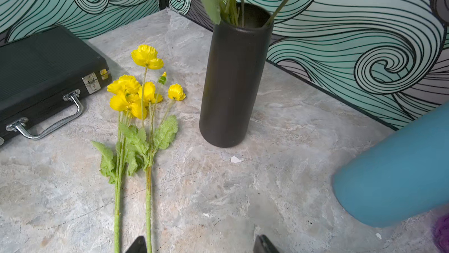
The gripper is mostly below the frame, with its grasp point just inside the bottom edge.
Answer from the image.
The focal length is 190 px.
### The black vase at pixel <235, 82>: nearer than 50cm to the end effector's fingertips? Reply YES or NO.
YES

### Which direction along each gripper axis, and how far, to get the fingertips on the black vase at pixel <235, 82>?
right 5.3cm / up 3.4cm / forward 21.4cm

